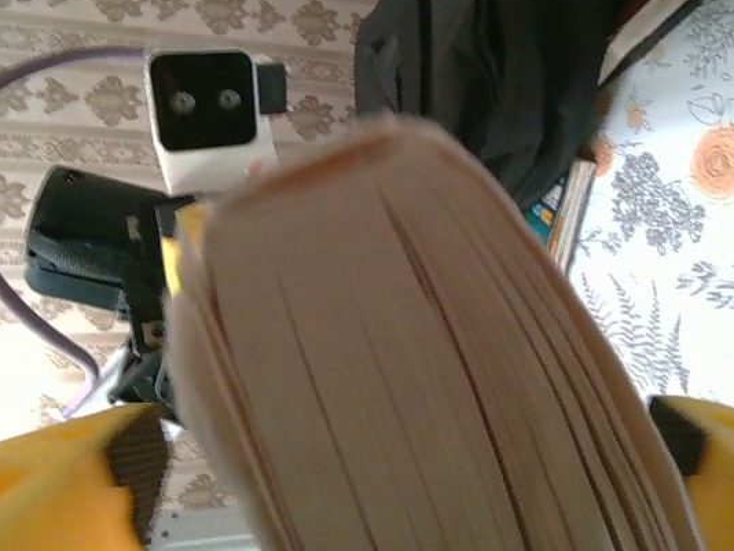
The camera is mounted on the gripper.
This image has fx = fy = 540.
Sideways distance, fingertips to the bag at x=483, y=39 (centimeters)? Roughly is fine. 5 cm to the right
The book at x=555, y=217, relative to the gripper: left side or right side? Right
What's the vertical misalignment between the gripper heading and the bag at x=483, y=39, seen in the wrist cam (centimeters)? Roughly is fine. 3 cm up
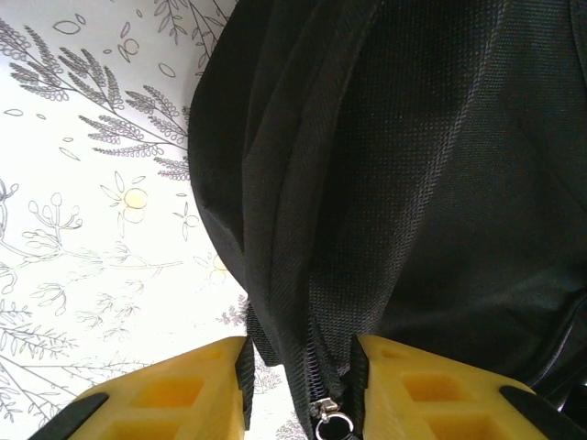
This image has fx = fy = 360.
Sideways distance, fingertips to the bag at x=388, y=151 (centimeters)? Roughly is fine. 2 cm to the right
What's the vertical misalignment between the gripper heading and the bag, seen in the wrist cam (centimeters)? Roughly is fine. 5 cm up
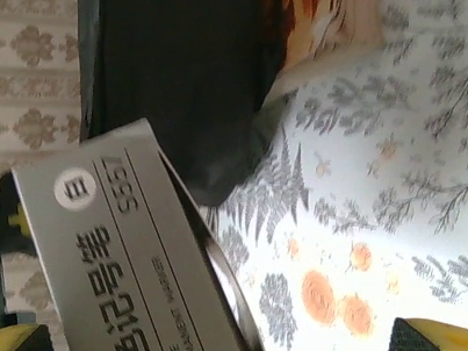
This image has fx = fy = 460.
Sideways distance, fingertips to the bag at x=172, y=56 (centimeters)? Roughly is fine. 3 cm to the left
